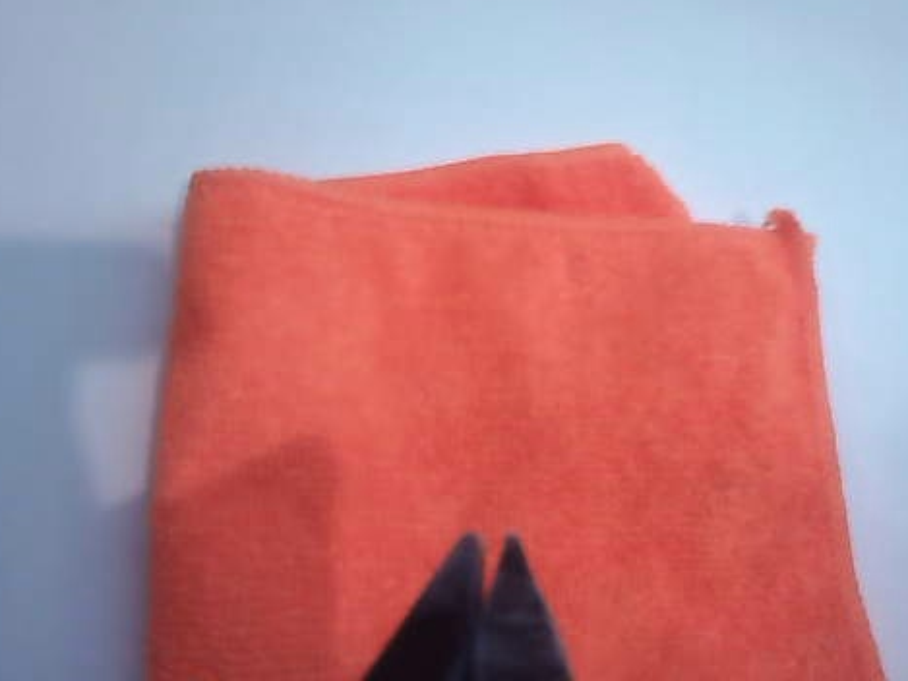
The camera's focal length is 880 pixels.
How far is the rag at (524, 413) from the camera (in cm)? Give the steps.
Physical span ≈ 15.4 cm
Edge pixels: (159, 413), (831, 413)
Span in pixels = 831 − 159 = 672 px
Depth = focal length × physical span / span in pixels = 880 × 15.4 / 672 = 20.2 cm
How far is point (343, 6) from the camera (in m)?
0.248
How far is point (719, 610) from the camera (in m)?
0.192
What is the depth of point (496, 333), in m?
0.207
